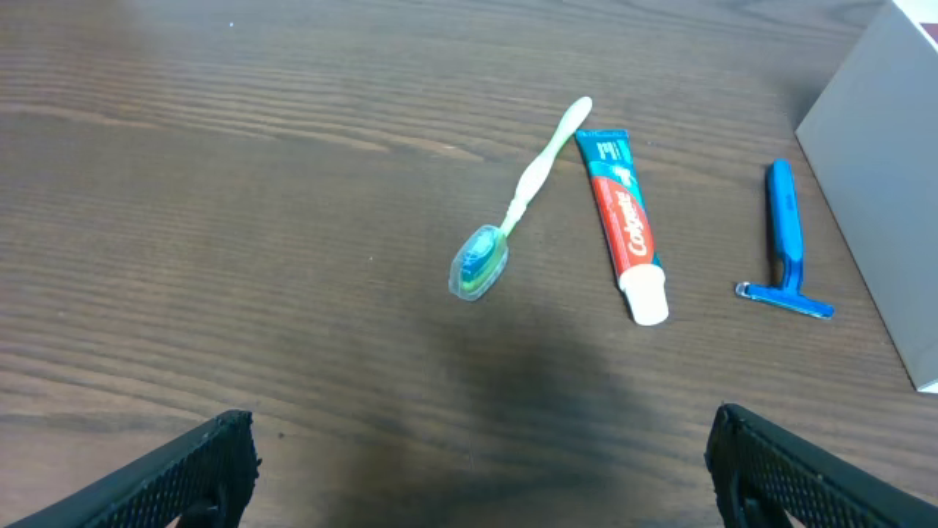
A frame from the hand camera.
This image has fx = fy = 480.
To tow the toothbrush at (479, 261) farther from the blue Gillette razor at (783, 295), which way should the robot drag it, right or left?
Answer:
left
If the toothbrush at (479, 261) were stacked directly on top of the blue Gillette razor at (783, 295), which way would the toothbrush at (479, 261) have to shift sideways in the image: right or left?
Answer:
right
